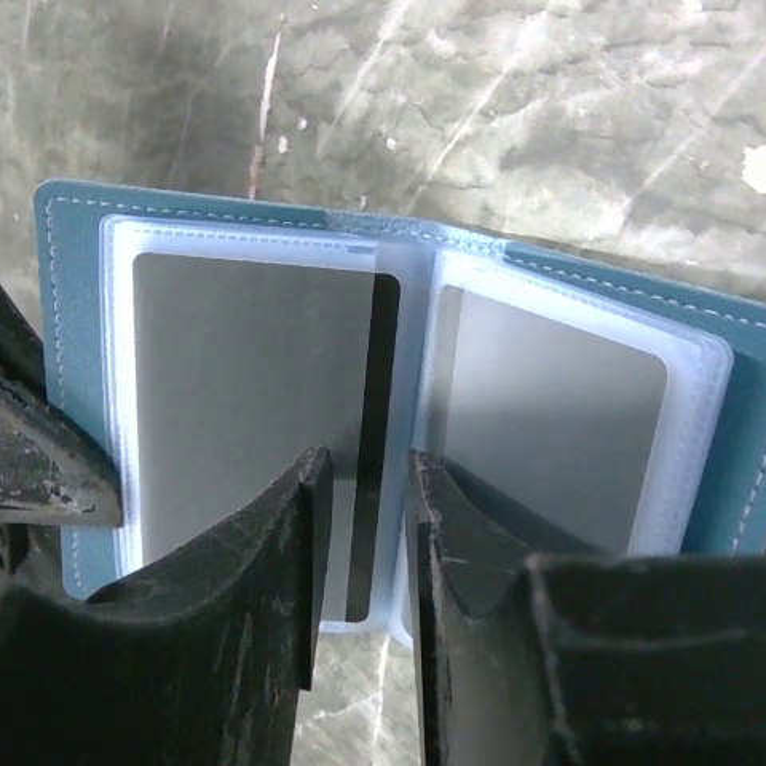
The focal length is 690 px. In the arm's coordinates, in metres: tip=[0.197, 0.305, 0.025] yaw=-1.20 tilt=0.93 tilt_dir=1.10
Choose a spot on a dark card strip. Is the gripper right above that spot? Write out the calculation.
Dark card strip: at (380, 401)
Spot straight below the gripper: (370, 465)
Error right in the image ≈ 0.002 m
Error up in the image ≈ 0.014 m
Image right, in the arm's axes = (cos(yaw), sin(yaw)) = (cos(-1.20), sin(-1.20)) = (0.362, -0.932)
Image up, in the arm's axes = (-sin(yaw), cos(yaw)) = (0.932, 0.362)
Move = error right · image right + error up · image up = 0.002 · (0.362, -0.932) + 0.014 · (0.932, 0.362) = (0.014, 0.003) m
Target = tip + move = (0.197, 0.305) + (0.014, 0.003) = (0.211, 0.308) m
Length of the move = √(0.014² + 0.003²) = 0.014 m
Lined up (within 0.02 m)? 0.014 < 0.02, so yes
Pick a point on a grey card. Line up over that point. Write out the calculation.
Grey card: at (240, 401)
Spot straight below the gripper: (370, 465)
Error right in the image ≈ -0.020 m
Error up in the image ≈ 0.014 m
Image right, in the arm's axes = (cos(yaw), sin(yaw)) = (cos(-1.20), sin(-1.20)) = (0.362, -0.932)
Image up, in the arm's axes = (-sin(yaw), cos(yaw)) = (0.932, 0.362)
Move = error right · image right + error up · image up = -0.020 · (0.362, -0.932) + 0.014 · (0.932, 0.362) = (0.006, 0.024) m
Target = tip + move = (0.197, 0.305) + (0.006, 0.024) = (0.203, 0.329) m
Length of the move = √(0.006² + 0.024²) = 0.025 m
Lined up already (within 0.02 m)? 0.025 ≥ 0.02, so no
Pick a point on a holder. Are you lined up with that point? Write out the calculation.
Holder: at (760, 401)
Spot straight below the gripper: (370, 465)
Error right in the image ≈ 0.073 m
Error up in the image ≈ 0.025 m
Image right, in the arm's axes = (cos(yaw), sin(yaw)) = (cos(-1.20), sin(-1.20)) = (0.362, -0.932)
Image up, in the arm's axes = (-sin(yaw), cos(yaw)) = (0.932, 0.362)
Move = error right · image right + error up · image up = 0.073 · (0.362, -0.932) + 0.025 · (0.932, 0.362) = (0.050, -0.059) m
Target = tip + move = (0.197, 0.305) + (0.050, -0.059) = (0.247, 0.246) m
Length of the move = √(0.050² + (-0.059)²) = 0.077 m
Lined up (within 0.02 m)? 0.077 ≥ 0.02, so no
